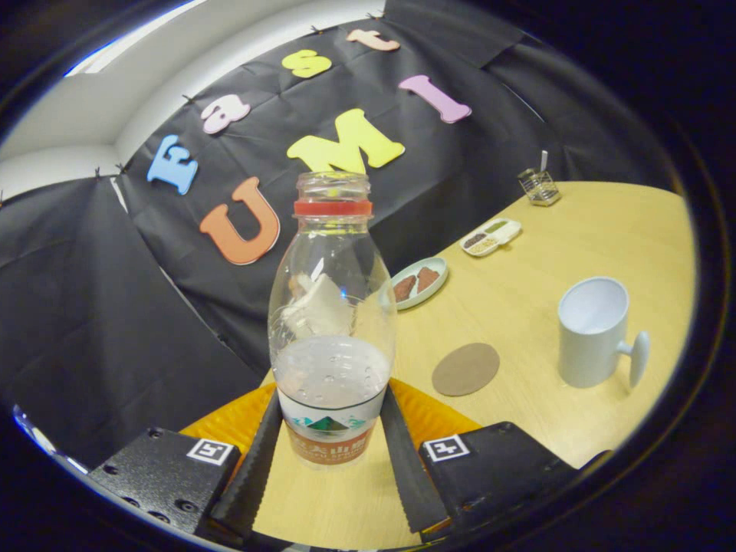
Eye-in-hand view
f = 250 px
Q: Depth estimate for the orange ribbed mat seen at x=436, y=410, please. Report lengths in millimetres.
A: 99 millimetres.
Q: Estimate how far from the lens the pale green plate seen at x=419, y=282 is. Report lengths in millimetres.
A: The pale green plate seen at x=419, y=282 sits about 598 millimetres away.
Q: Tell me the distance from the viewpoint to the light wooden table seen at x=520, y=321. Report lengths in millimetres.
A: Its depth is about 328 millimetres.
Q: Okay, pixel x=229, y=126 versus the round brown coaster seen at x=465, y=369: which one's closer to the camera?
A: The round brown coaster seen at x=465, y=369 is closer to the camera.
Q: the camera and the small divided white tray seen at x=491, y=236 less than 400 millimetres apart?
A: no
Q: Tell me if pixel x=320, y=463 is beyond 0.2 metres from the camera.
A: no
